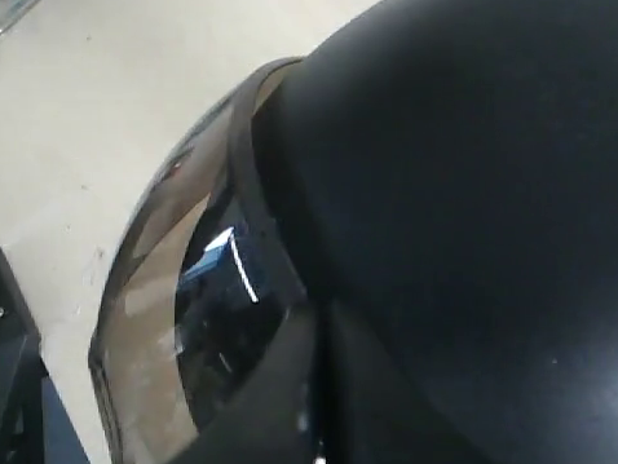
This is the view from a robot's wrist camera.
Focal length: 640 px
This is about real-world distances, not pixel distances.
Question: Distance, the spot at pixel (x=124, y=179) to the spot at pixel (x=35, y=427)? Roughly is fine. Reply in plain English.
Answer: Between the spot at pixel (x=124, y=179) and the spot at pixel (x=35, y=427), the distance is 243 mm.

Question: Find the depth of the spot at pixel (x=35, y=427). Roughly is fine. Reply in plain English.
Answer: In camera coordinates, the spot at pixel (x=35, y=427) has a depth of 595 mm.

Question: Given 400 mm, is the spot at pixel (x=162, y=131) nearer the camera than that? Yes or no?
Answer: no

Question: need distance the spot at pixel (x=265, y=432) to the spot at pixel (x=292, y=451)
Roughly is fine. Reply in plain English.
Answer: Measured in 3D, the distance from the spot at pixel (x=265, y=432) to the spot at pixel (x=292, y=451) is 5 mm.

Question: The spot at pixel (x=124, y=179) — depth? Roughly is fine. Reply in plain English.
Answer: The camera sees the spot at pixel (x=124, y=179) at a depth of 667 mm.

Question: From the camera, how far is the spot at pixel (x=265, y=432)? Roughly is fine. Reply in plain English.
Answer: From the viewpoint of this photo, the spot at pixel (x=265, y=432) is 77 mm away.

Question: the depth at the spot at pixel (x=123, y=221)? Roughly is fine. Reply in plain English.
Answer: The distance from the camera to the spot at pixel (x=123, y=221) is 643 mm.

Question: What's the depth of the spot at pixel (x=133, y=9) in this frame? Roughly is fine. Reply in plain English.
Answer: From the viewpoint of this photo, the spot at pixel (x=133, y=9) is 786 mm away.

